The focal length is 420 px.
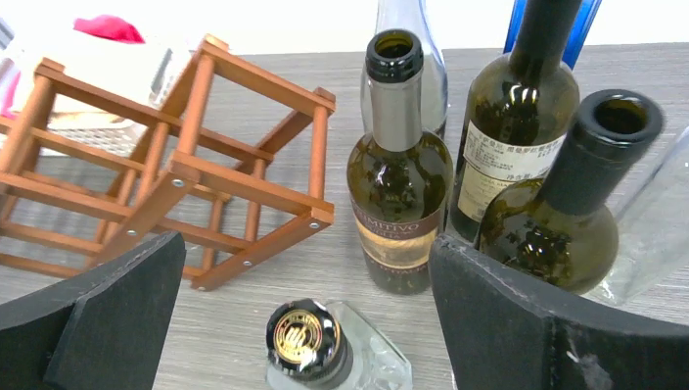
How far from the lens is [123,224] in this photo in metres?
0.33

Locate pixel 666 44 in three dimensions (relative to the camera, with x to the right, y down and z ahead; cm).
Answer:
(40.7, -19.1, 56.5)

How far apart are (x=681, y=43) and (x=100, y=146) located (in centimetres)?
76.6

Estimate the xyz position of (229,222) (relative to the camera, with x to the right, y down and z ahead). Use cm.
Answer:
(-14.1, 3.4, 51.1)

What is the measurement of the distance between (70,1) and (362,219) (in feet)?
2.20

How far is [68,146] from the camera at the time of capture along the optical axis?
42.1cm

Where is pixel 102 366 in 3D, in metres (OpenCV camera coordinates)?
(-0.054, 0.038, 0.090)

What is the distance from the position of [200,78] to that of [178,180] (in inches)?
3.47

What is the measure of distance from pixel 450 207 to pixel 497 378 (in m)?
0.35

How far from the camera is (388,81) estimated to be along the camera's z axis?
216 millimetres

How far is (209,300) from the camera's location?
0.46 metres

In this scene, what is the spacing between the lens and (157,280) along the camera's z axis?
0.398ft

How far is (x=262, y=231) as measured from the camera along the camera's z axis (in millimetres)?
499

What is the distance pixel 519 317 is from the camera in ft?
0.29

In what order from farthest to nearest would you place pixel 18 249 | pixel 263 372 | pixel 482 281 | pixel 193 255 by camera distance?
1. pixel 18 249
2. pixel 193 255
3. pixel 263 372
4. pixel 482 281

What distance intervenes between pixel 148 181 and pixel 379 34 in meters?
0.24

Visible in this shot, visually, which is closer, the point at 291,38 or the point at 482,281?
the point at 482,281

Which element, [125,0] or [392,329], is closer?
[392,329]

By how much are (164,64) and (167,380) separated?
1.349 feet

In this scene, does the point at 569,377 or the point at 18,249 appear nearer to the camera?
the point at 569,377

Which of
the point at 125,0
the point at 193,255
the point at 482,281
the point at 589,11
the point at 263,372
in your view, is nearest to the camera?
the point at 482,281

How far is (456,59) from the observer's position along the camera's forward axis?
1.968ft

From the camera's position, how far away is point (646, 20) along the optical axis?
1.882 feet
